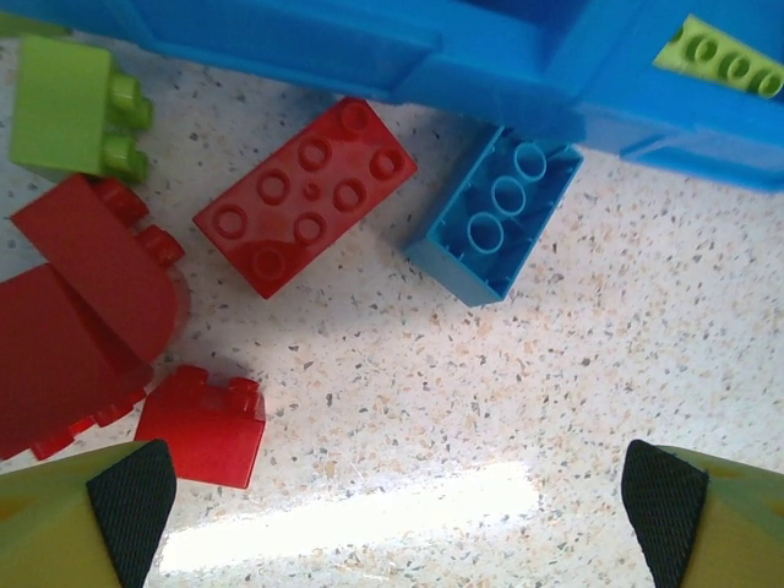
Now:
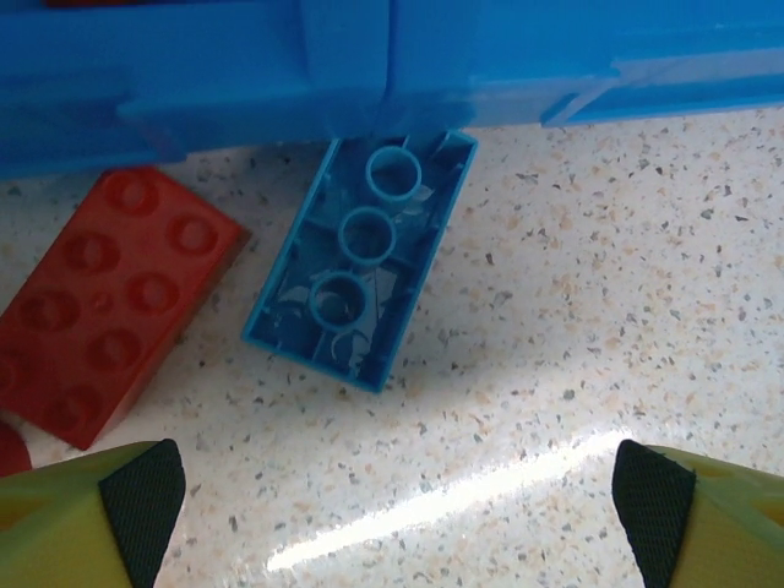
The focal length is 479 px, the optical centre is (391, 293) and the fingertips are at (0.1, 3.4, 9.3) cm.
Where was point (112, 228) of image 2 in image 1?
[335, 141]
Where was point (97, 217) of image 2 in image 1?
[328, 129]
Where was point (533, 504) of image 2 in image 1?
[545, 439]
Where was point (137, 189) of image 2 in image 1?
[360, 119]
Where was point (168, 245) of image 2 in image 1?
[368, 165]
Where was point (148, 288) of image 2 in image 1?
[345, 192]
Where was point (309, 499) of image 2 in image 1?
[390, 394]
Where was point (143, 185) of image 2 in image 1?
[365, 118]
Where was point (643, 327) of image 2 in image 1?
[643, 326]
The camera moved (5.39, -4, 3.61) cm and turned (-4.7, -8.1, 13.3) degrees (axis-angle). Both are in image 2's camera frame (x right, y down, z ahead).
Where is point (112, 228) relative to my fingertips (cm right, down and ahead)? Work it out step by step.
Same point in image 1: (335, 141)
Lens distortion: small
Without the rotation = (335, 141) rotated by (4.7, 8.1, -13.3) degrees = (363, 108)
Parallax in x = 363 − 112 = 251 px
Pixels from centre = 363 − 391 = -28 px
Depth = (focal length × move right − pixels from centre × move ahead) ÷ parallax = (479 × 5.39 − (-28) × 3.61) ÷ 251 = (2581.81 − (-101.08)) ÷ 251 = 2682.89 ÷ 251 = 10.7 cm
Right of the camera = (x − centre x) × depth ÷ focal length = (112 − 391) × 10.7 ÷ 479 = -6.2 cm
Down from the camera = (y − centre y) × depth ÷ focal length = (228 − 293) × 10.7 ÷ 479 = -1.5 cm
From the fingertips = (right, down, depth) − fingertips = (-6.2, -1.5, 10.7) − (0.1, 3.4, 9.3) = (-6.3, -4.9, 1.4) cm
If I closed now, would that point be between the fingertips? no
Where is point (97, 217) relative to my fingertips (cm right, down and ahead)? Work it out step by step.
Same point in image 1: (328, 129)
Lens distortion: small
Without the rotation = (328, 129) rotated by (4.7, 8.1, -13.3) degrees = (353, 98)
Parallax in x = 353 − 97 = 256 px
Pixels from centre = 353 − 391 = -38 px
Depth = (focal length × move right − pixels from centre × move ahead) ÷ parallax = (479 × 5.39 − (-38) × 3.61) ÷ 256 = (2581.81 − (-137.18)) ÷ 256 = 2718.99 ÷ 256 = 10.6 cm
Right of the camera = (x − centre x) × depth ÷ focal length = (97 − 391) × 10.6 ÷ 479 = -6.5 cm
Down from the camera = (y − centre y) × depth ÷ focal length = (217 − 293) × 10.6 ÷ 479 = -1.7 cm
From the fingertips = (right, down, depth) − fingertips = (-6.5, -1.7, 10.6) − (0.1, 3.4, 9.3) = (-6.6, -5.1, 1.3) cm
If I closed now, would that point be between the fingertips? no
